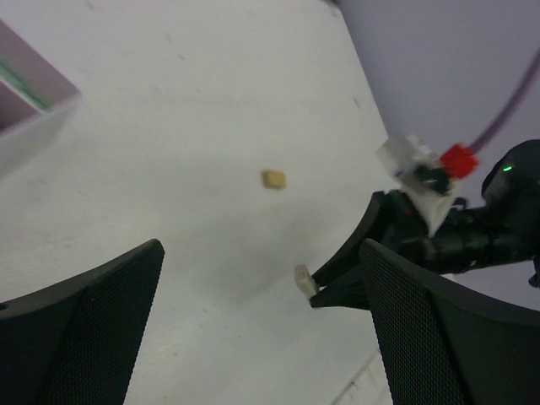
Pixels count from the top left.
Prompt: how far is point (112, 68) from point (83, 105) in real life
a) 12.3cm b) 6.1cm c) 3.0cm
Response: b

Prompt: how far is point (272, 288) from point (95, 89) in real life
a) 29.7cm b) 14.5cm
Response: a

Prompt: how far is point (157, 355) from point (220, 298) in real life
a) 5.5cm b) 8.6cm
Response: b

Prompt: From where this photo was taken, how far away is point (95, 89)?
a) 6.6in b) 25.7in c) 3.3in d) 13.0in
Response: d

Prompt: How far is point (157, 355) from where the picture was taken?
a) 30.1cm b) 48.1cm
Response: a

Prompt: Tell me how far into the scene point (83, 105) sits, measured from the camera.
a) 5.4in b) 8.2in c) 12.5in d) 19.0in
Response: c

